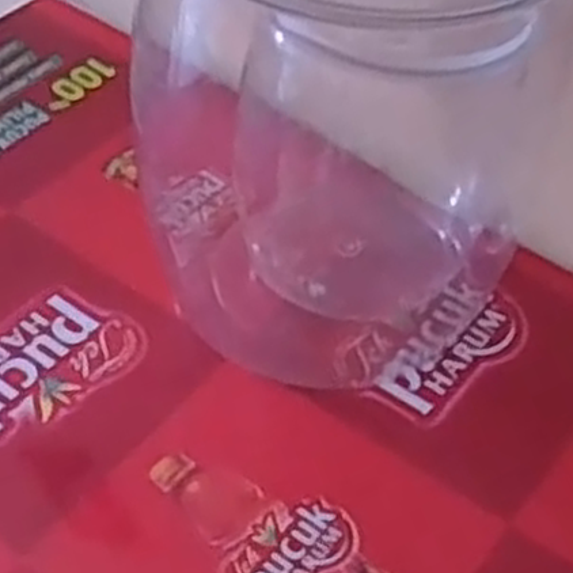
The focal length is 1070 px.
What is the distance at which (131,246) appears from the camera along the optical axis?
2.845ft

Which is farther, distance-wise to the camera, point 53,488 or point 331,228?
point 331,228

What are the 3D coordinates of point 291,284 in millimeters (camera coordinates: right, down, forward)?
(4, -1, 846)

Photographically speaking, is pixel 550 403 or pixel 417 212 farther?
pixel 417 212

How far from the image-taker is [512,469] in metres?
0.77

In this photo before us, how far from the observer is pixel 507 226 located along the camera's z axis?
0.88m

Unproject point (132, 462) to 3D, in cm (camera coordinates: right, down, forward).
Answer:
(-10.6, 12.1, 73.2)

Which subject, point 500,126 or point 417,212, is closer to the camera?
point 500,126

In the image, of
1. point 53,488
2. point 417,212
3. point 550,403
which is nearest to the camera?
point 53,488

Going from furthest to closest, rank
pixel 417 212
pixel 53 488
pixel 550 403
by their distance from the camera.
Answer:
pixel 417 212 > pixel 550 403 > pixel 53 488

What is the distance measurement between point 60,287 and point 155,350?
103mm

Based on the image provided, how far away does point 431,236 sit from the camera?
884 mm

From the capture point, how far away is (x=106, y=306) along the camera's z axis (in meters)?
0.83

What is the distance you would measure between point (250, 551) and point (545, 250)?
0.36 meters

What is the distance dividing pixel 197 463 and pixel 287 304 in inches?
6.38

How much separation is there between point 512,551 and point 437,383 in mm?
145

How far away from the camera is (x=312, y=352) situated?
0.81 metres

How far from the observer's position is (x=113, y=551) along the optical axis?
69.1cm

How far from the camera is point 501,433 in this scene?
783 millimetres

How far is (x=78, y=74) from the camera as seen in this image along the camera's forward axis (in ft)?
3.33

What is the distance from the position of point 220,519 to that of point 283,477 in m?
0.05

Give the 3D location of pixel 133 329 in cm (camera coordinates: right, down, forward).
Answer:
(-11.6, 3.3, 81.3)

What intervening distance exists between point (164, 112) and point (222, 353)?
191mm
